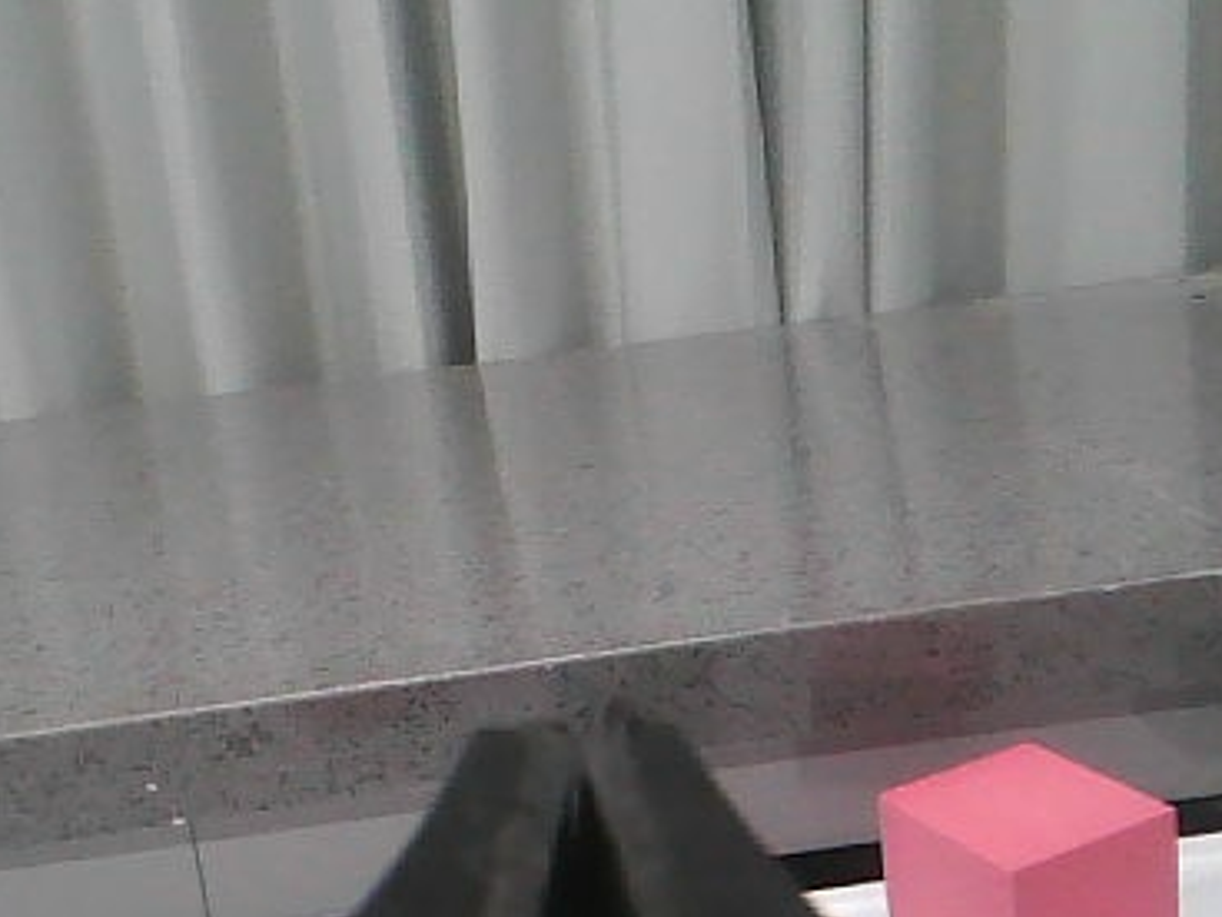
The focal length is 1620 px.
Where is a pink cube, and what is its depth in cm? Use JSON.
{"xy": [1027, 865], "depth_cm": 45.3}
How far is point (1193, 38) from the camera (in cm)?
116.5
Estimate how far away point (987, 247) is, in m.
1.233
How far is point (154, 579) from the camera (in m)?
0.711
